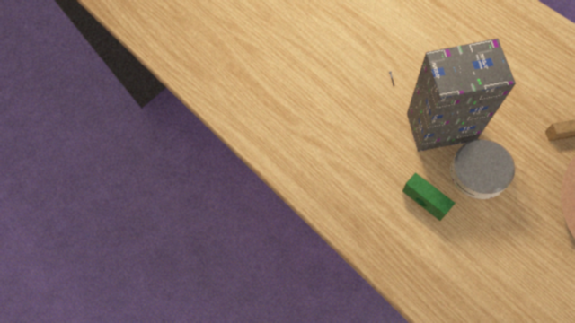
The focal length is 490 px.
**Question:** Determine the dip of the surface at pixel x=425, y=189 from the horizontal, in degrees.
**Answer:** 0 degrees

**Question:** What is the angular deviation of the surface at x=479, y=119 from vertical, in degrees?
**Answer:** 0 degrees

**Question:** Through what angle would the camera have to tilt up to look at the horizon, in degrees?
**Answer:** 69 degrees

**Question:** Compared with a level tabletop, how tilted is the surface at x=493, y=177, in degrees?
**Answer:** 0 degrees

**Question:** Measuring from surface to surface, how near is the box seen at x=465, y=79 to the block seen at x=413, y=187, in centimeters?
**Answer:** 5 centimeters

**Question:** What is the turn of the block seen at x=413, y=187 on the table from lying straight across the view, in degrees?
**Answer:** 43 degrees

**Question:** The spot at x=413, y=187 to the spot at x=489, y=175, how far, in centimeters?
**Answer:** 11 centimeters

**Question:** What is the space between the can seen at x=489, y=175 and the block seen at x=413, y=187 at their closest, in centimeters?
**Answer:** 3 centimeters

